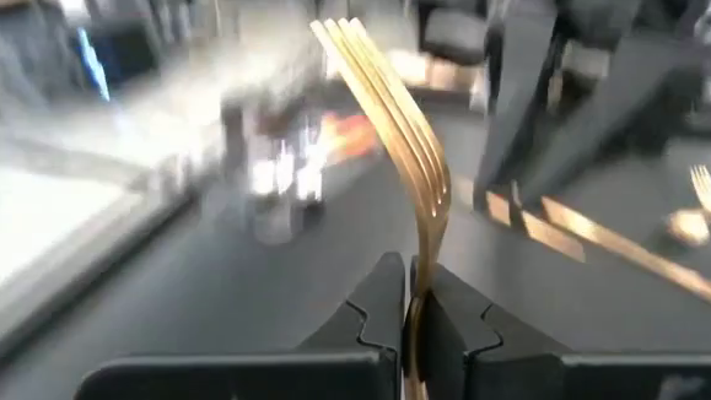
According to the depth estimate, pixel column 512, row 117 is 152 millimeters from the camera.
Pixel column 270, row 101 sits 624 millimeters from the camera.
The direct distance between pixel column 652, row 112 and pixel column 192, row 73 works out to 3578 millimeters.
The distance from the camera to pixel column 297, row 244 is 418 millimeters.
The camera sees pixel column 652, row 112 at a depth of 151 millimeters.
